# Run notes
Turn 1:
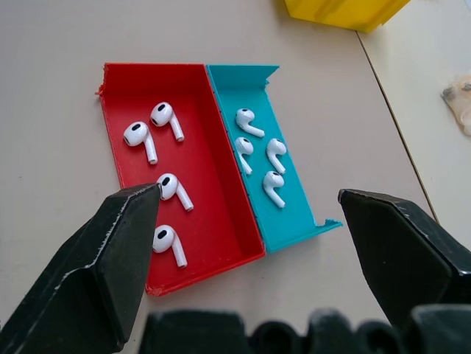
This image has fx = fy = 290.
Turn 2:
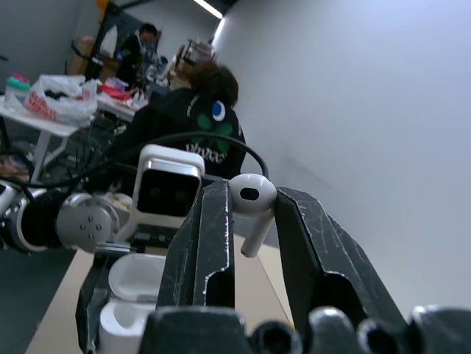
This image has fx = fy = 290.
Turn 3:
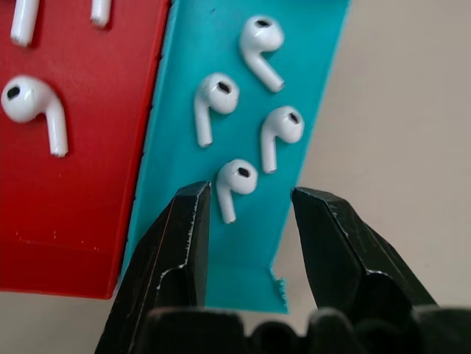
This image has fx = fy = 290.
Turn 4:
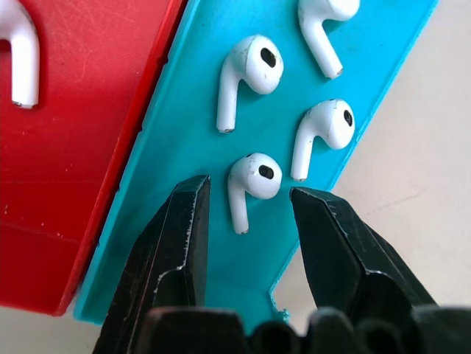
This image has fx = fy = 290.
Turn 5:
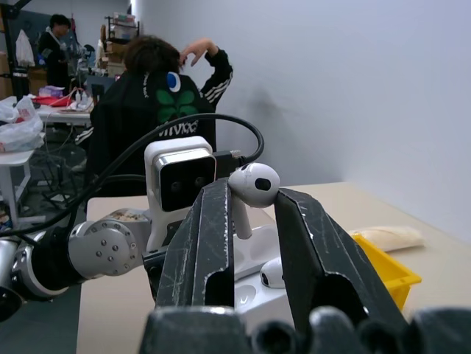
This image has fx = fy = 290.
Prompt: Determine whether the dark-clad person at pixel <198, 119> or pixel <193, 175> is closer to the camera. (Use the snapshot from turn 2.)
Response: pixel <193, 175>

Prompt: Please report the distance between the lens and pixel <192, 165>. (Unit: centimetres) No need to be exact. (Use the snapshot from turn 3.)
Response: 13

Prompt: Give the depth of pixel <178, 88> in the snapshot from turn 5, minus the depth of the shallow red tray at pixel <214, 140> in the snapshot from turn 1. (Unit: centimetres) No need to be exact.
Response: 77

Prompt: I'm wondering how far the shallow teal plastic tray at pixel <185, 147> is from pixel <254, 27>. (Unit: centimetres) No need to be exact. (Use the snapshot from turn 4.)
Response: 4

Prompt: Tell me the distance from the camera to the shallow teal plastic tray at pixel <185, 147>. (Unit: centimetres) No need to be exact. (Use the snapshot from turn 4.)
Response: 9

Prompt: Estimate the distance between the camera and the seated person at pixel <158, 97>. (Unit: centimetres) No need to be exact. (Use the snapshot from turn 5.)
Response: 95

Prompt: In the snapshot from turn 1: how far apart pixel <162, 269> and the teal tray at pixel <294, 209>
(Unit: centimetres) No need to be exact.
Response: 12

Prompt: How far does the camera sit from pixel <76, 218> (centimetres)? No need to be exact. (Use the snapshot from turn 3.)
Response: 13

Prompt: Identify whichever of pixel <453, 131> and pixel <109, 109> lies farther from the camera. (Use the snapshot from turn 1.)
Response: pixel <453, 131>

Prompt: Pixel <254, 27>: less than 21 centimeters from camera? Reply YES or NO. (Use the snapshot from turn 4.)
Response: YES

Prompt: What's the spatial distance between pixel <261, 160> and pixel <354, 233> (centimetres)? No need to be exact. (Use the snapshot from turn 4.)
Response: 4

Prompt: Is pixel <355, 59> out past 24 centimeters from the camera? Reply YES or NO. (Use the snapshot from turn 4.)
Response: NO

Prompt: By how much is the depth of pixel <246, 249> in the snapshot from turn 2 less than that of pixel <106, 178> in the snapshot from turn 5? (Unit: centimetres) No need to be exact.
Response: 16

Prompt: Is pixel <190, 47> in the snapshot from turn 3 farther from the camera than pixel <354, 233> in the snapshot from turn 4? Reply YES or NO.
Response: YES

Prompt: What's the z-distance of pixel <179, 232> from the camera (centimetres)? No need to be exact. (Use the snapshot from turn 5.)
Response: 7

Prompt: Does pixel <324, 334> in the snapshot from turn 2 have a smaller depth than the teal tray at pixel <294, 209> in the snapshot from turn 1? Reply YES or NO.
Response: YES

